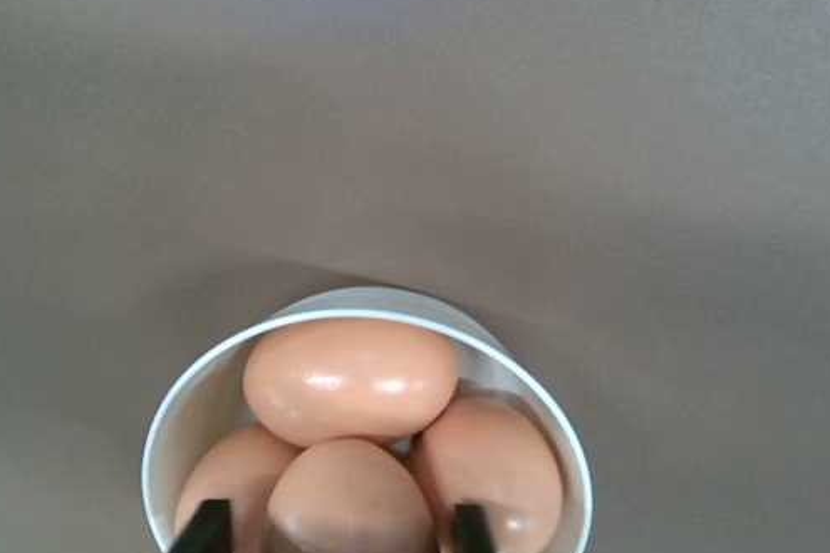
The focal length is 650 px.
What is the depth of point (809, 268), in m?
0.187
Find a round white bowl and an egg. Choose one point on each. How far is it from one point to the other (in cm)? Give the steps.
Round white bowl: pixel (202, 409), depth ≈ 18.4 cm
Egg: pixel (324, 379), depth ≈ 16.6 cm
Difference across the image ≈ 3.8 cm
Depth difference = 18.4 − 16.6 = 1.8 cm
Straight-line distance = √(difference across the image² + depth difference²) = √(3.8² + 1.8²) = 4.2 cm
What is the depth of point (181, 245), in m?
0.198
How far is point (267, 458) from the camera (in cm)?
17.8
